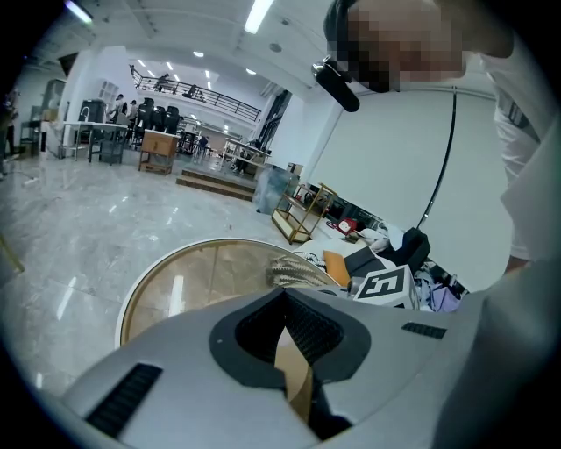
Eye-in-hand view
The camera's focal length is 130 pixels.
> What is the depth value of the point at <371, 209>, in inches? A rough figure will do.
52 in
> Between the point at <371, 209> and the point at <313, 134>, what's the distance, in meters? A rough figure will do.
1.65 m
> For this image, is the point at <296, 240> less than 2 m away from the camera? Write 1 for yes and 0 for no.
1
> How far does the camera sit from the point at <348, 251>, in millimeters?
1040 mm
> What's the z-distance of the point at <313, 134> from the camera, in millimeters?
2055 mm
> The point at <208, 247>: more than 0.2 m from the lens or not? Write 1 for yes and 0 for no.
1
